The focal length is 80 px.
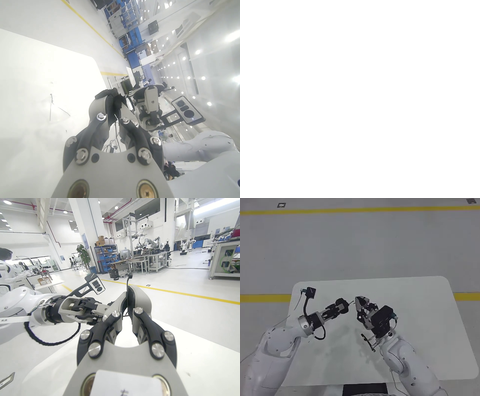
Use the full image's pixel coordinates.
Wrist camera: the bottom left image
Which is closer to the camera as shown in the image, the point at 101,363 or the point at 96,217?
the point at 101,363

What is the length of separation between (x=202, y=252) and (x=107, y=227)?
22.799ft

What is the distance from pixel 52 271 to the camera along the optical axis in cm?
612.2

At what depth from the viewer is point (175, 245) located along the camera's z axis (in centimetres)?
602.6

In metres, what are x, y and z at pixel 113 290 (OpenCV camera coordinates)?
(-0.446, 0.002, 2.769)

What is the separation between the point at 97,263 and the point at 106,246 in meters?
1.150

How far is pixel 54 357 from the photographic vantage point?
40.7 cm

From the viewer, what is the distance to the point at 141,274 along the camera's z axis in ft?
12.956

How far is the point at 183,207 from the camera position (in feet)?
16.472

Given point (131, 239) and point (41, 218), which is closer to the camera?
point (131, 239)

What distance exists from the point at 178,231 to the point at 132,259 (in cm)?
405.2

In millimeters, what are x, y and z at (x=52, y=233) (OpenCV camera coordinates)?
(-5063, -3843, 5636)

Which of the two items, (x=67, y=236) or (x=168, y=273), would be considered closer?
(x=168, y=273)

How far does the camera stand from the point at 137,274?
4144mm

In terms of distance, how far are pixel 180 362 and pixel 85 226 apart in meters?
5.937

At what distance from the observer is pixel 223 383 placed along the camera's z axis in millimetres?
251

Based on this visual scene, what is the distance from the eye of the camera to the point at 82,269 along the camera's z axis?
20.328 ft
